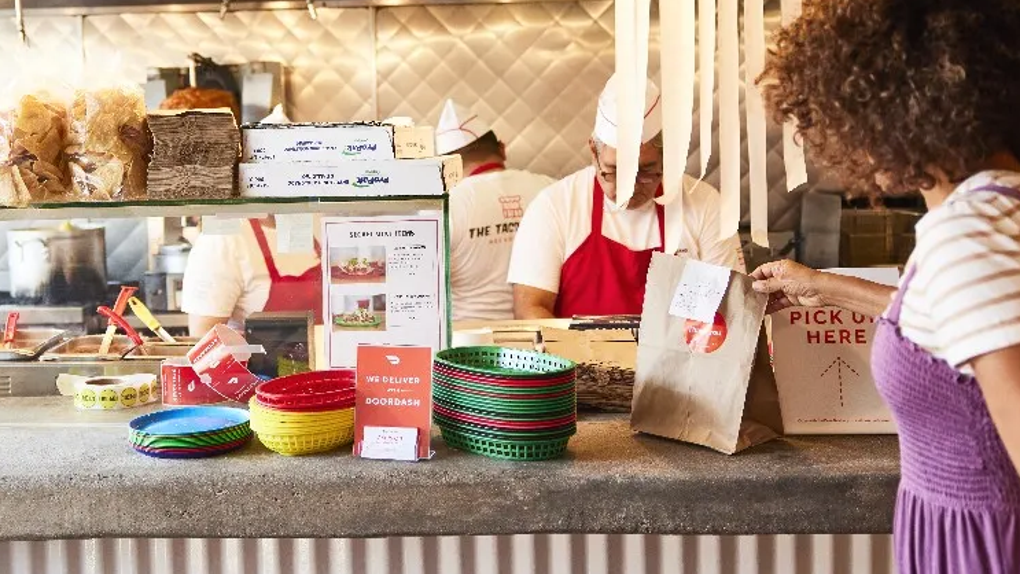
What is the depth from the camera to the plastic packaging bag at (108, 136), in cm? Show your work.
Opposite edges: (108, 87), (108, 201)
Actual size across the view ≈ 23.2 cm
Size in pixels = 201 - 87 = 114 px
Focal length ≈ 1260 px
Depth = focal length * actual size / size in pixels = 1260 * 23.2 / 114 = 256.4 cm
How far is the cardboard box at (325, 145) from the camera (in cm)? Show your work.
Opposite edges: (242, 144), (432, 142)
Actual size across the view ≈ 38.5 cm
Size in pixels = sqrt((432 - 242)^2 + (144 - 142)^2) = 190 px
Depth = focal length * actual size / size in pixels = 1260 * 38.5 / 190 = 255.3 cm
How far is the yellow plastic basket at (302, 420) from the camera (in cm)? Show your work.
Opposite edges: (249, 418), (354, 418)
Actual size across the view ≈ 19.3 cm
Size in pixels = 354 - 249 = 105 px
Depth = focal length * actual size / size in pixels = 1260 * 19.3 / 105 = 231.6 cm
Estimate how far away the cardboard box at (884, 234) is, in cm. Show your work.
Opposite edges: (839, 238), (914, 238)
Actual size across the view ≈ 34.5 cm
Size in pixels = 914 - 839 = 75 px
Depth = focal length * actual size / size in pixels = 1260 * 34.5 / 75 = 579.6 cm
